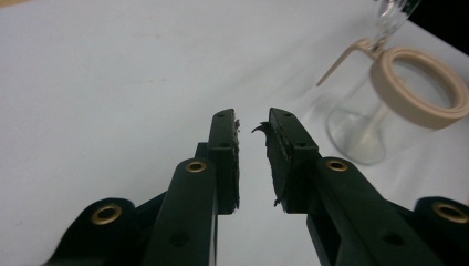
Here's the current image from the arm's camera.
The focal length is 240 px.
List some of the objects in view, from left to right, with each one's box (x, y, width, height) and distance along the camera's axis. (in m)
1. clear wine glass: [369, 0, 52, 52], 0.191 m
2. beige masking tape roll: [369, 48, 100, 82], 0.188 m

